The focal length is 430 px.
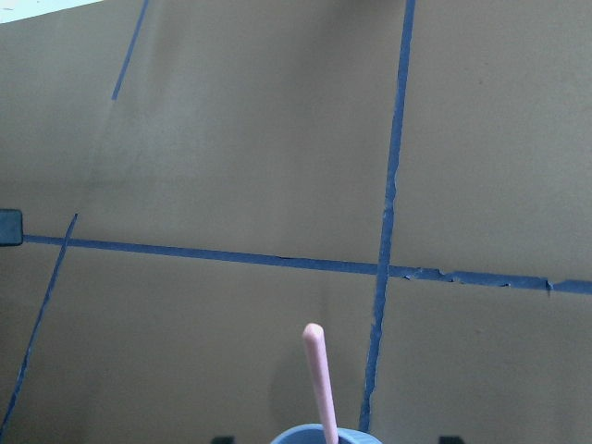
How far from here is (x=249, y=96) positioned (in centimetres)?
50.3

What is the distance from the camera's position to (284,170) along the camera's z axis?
45.0cm

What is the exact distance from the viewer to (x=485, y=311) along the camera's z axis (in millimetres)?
337

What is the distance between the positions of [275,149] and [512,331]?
28.4cm

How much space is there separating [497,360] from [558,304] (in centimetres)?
6.1

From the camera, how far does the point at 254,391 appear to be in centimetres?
38.5

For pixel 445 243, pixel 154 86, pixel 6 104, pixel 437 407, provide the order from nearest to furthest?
pixel 437 407 → pixel 445 243 → pixel 154 86 → pixel 6 104

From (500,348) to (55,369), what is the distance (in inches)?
18.07

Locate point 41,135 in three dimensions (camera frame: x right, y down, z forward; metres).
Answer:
(-0.380, -0.126, 0.633)

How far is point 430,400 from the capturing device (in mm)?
331

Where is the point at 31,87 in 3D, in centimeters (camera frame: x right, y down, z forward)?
(-42.6, -21.4, 68.5)

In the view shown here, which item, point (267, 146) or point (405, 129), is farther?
point (267, 146)

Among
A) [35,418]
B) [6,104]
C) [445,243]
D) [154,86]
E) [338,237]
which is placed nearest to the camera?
[445,243]

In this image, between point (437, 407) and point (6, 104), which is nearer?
point (437, 407)

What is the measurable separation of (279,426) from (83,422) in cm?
22.2

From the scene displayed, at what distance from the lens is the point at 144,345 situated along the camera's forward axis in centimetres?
44.5

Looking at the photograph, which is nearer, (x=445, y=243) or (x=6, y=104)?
(x=445, y=243)

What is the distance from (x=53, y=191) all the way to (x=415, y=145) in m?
0.478

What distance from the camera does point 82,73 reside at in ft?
2.111

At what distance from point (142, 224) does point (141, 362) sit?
6.12 inches

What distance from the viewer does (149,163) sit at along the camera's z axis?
52.8cm

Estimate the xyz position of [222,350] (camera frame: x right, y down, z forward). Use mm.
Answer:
(-72, 124, 411)

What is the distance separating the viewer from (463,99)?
40.1 cm
